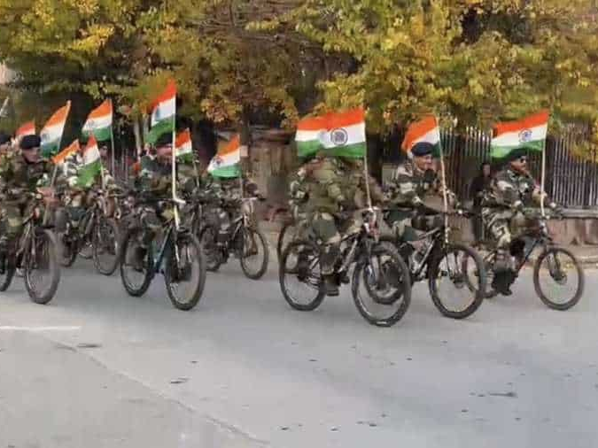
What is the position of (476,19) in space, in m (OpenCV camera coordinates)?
(2.68, -3.09, 16.28)

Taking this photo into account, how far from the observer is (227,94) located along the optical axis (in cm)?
1851

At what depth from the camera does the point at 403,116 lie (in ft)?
49.6

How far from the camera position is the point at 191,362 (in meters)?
7.79

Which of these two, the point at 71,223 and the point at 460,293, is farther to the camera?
the point at 71,223

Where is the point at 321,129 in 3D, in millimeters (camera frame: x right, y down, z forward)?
(222, -947, 10790)

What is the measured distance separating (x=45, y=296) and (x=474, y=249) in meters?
4.16

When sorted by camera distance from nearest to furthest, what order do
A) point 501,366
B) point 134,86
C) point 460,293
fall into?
point 501,366 < point 460,293 < point 134,86

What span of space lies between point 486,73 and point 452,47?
72cm

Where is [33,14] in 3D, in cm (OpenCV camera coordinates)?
(-445, -351, 1800)

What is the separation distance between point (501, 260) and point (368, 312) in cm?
182

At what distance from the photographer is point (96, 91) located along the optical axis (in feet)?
63.6

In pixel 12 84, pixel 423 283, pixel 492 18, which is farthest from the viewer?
pixel 12 84

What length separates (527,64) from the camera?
1526cm

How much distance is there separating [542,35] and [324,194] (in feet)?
21.0

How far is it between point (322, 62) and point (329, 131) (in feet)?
23.3

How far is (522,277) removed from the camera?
13.6 m

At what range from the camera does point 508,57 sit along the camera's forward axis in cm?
1479

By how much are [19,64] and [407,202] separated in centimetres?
1276

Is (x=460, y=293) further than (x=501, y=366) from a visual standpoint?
Yes

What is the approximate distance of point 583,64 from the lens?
15315 millimetres

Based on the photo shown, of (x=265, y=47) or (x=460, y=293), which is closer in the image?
(x=460, y=293)

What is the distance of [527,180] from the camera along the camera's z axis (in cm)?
1120
